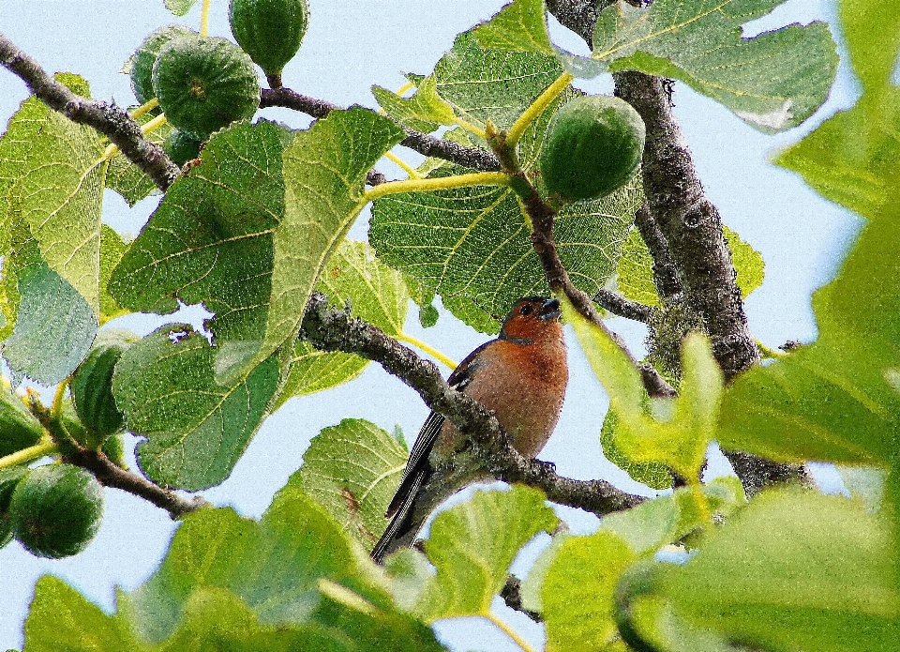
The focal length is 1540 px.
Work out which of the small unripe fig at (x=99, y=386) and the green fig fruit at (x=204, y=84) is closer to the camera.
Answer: The green fig fruit, by the look of it.
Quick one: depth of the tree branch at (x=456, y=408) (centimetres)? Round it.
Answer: It's 64 centimetres away.
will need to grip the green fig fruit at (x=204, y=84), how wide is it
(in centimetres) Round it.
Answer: About 5 centimetres.
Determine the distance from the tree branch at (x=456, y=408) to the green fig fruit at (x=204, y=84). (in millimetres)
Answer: Around 166 millimetres.
